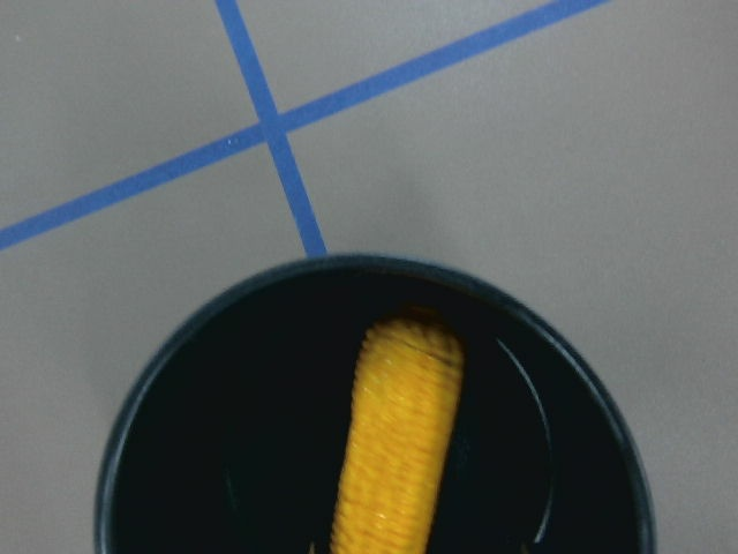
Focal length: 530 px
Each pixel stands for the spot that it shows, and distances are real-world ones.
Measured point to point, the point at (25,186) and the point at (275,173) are 13.2 cm apart.
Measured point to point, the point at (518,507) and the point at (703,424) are 9.0 cm apart.
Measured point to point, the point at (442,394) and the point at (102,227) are 18.8 cm apart.
